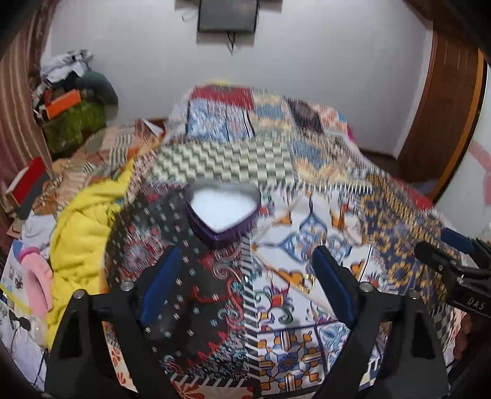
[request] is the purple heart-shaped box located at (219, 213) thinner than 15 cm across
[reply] yes
